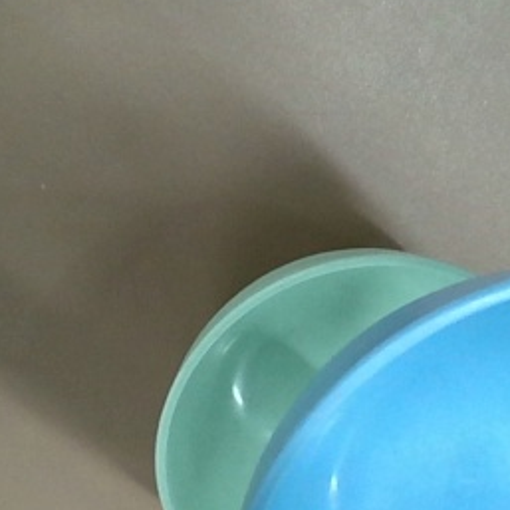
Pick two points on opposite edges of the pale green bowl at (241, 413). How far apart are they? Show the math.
Real size ≈ 10.3 cm
Edges: (161, 501), (381, 250)
Apparent size = √((381 - 161)² + (501 - 250)²) = 334 px
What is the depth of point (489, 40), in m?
0.262
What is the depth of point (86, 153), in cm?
25.5
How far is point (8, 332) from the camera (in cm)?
27.2
